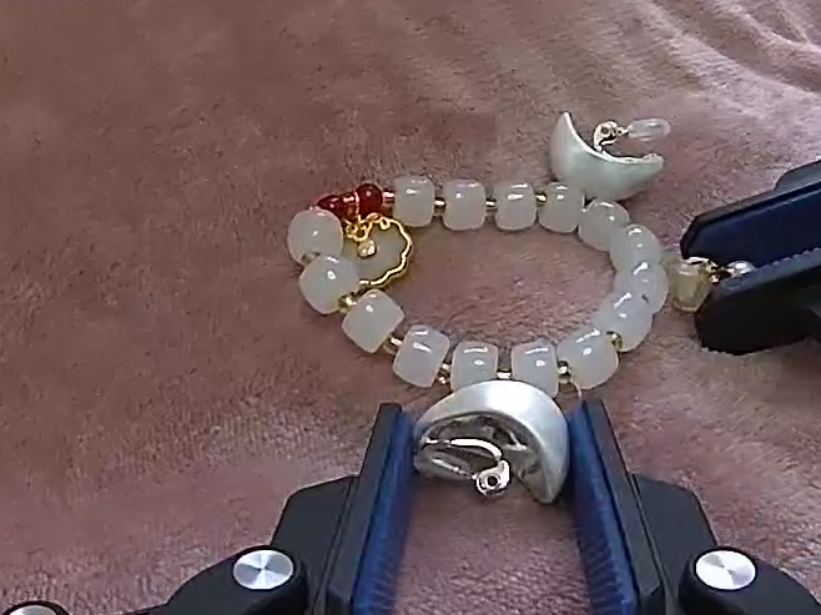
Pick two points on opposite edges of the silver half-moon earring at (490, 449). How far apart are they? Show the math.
True size ≈ 1.8 cm
Edges: (485, 496), (500, 379)
Size in pixels = √((500 − 485)² + (496 − 379)²) = 118 px
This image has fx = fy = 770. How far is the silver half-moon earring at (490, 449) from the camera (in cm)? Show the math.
Distance from the camera = focal length × true size ÷ size in pixels = 770 × 1.8 ÷ 118 = 11.7 cm
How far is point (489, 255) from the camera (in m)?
0.150
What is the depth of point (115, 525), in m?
0.100
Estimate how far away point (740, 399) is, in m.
0.127
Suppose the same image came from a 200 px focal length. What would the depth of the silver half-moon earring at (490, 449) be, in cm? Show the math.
Distance from the camera = focal length × true size ÷ size in pixels = 200 × 1.8 ÷ 118 = 3.1 cm
